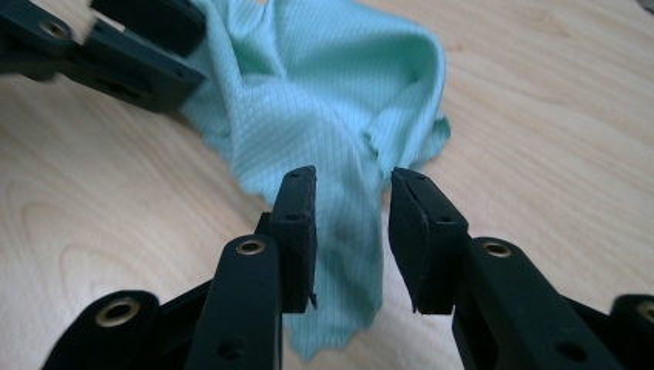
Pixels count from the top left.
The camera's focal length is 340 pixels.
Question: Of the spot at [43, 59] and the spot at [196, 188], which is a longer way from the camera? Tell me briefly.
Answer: Looks like the spot at [196, 188].

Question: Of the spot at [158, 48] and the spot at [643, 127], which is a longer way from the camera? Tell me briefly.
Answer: Looks like the spot at [643, 127].

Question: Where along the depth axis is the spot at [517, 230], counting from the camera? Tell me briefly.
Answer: Somewhere near 0.151 meters.

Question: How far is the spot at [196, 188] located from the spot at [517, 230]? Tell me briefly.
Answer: Just about 0.147 meters.

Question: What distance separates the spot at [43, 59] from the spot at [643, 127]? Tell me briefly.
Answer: Straight line: 0.274 meters.

